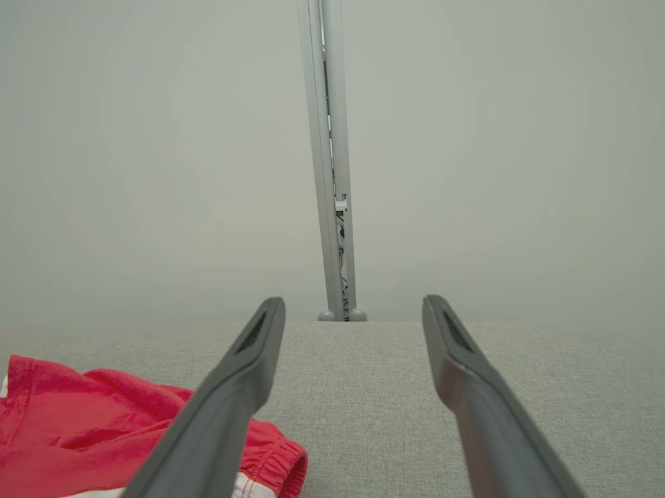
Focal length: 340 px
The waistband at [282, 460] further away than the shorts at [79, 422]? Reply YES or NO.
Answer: NO.
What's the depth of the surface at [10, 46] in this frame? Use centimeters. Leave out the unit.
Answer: 67.0
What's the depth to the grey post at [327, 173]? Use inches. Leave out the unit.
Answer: 27.0
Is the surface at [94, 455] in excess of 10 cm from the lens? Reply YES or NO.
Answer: YES.
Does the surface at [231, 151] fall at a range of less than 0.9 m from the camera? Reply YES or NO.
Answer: YES.
